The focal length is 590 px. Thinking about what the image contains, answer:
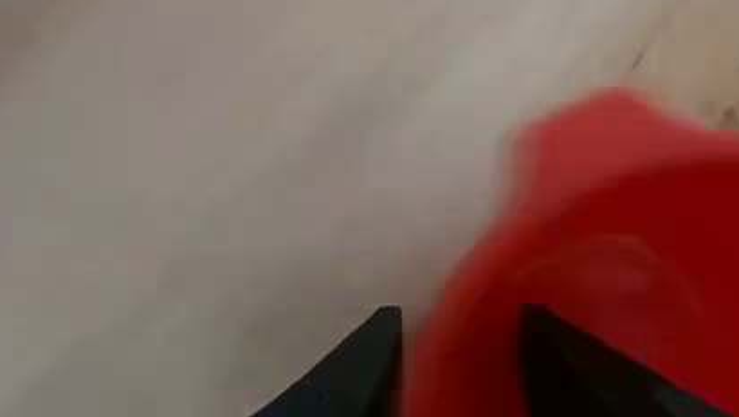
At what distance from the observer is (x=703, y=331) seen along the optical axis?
0.353 feet

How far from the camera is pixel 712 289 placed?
10.7 cm

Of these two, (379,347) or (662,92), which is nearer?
(379,347)

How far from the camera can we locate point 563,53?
11.9 cm

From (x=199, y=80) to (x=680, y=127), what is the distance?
97 millimetres

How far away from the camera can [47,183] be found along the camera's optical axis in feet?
0.349

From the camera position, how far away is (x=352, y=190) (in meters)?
0.110

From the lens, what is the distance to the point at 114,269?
10.5 cm

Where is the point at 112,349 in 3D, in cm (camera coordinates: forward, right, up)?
(10.2, -4.4, -2.4)

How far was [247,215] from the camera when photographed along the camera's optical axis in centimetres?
10.8

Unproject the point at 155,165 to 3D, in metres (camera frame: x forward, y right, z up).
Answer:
(0.108, -0.038, 0.008)

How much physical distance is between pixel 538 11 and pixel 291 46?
5.2cm

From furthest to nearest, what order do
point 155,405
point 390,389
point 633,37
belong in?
point 633,37 > point 155,405 > point 390,389

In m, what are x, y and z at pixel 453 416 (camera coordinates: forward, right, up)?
(0.104, 0.015, -0.038)

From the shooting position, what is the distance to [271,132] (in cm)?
11.1

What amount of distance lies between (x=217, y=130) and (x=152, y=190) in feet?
0.052

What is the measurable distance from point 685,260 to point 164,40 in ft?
0.353

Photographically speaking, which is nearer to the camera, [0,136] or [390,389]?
[390,389]

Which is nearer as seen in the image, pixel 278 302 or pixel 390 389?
pixel 390 389

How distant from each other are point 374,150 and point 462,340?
3.9 centimetres

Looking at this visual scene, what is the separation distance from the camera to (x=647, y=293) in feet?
0.359

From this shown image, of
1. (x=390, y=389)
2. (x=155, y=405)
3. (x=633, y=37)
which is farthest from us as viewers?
(x=633, y=37)
